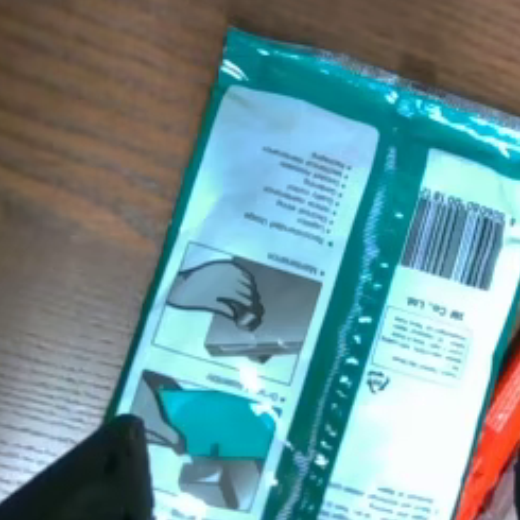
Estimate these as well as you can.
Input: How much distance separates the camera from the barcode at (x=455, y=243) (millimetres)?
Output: 260 millimetres
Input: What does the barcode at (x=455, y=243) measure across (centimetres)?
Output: 3.5 centimetres
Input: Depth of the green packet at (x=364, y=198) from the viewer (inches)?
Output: 10.1 inches
